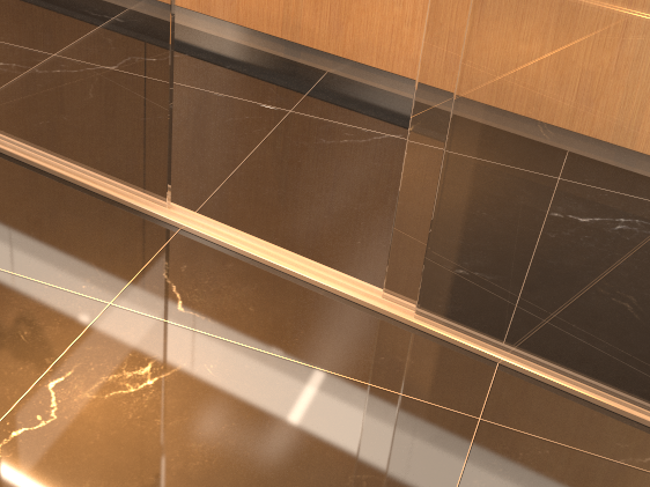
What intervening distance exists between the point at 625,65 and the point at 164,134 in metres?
1.36

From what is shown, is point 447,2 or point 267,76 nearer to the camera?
point 447,2

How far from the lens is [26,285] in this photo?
2.74 meters

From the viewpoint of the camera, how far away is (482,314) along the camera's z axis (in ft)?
8.65

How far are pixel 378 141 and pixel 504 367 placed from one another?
1.23 metres

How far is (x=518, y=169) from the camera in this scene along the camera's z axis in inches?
94.5

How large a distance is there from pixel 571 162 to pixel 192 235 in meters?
1.19

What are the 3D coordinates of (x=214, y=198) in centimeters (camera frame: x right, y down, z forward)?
(-35, -14, 321)

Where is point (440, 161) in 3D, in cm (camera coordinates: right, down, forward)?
(28, -20, 254)

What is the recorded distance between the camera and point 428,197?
2599 millimetres

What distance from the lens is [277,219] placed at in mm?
3142

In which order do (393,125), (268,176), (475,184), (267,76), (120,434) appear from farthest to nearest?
(267,76)
(393,125)
(268,176)
(475,184)
(120,434)

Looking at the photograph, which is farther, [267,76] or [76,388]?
[267,76]

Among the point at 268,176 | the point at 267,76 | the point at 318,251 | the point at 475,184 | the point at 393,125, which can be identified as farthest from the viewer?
the point at 267,76

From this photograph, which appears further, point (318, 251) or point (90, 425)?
point (318, 251)

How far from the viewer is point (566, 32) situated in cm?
220

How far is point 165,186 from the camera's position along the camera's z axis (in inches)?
120

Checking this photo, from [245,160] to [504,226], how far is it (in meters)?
1.20

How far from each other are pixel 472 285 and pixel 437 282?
10 centimetres

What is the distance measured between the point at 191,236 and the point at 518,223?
102cm

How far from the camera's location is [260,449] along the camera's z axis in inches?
91.2

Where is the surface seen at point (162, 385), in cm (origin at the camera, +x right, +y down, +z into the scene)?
(-39, 34, 246)

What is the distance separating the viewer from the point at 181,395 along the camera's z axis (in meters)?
2.44
